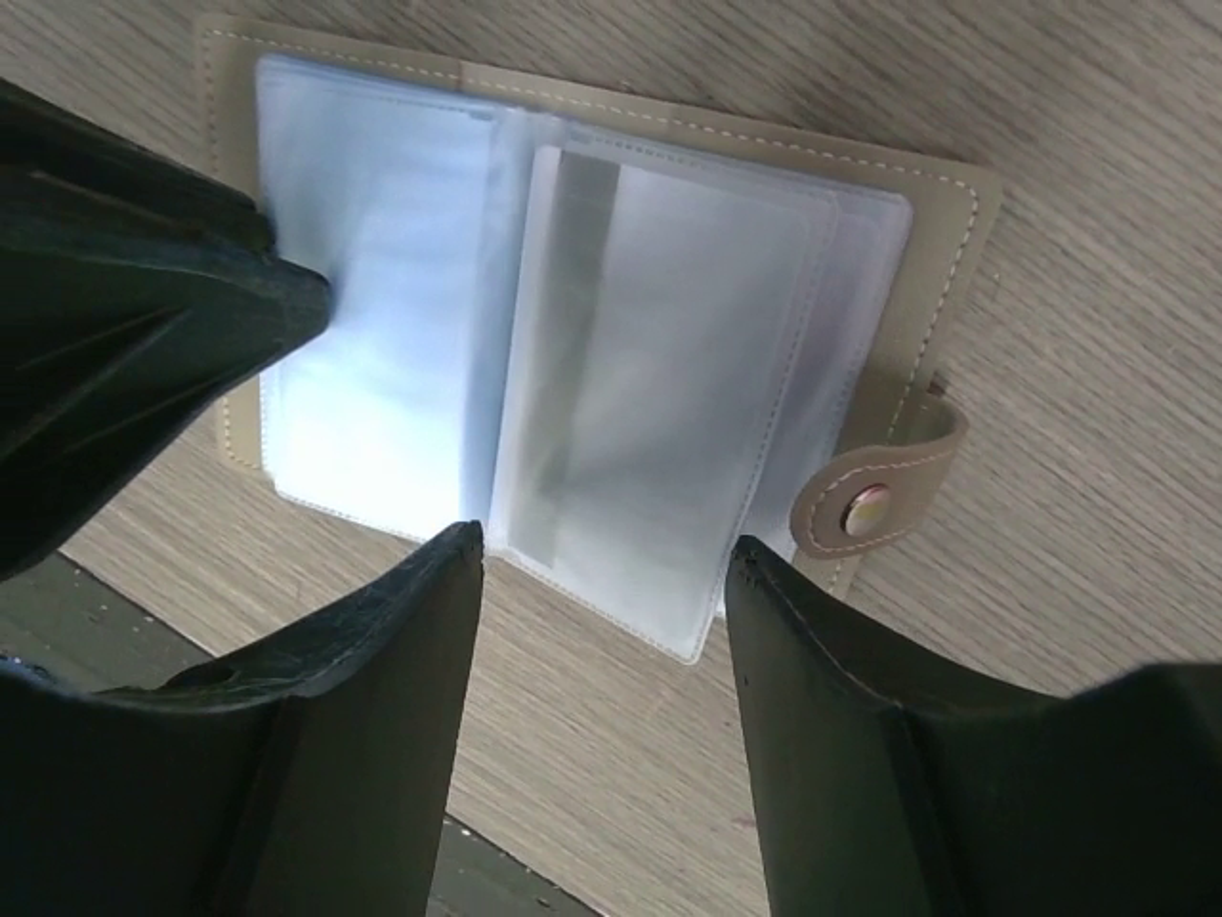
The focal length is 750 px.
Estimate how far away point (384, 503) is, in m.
0.17
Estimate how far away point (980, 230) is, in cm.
13.3
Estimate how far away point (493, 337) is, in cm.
15.3
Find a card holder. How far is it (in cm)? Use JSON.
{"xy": [631, 335], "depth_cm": 14.7}
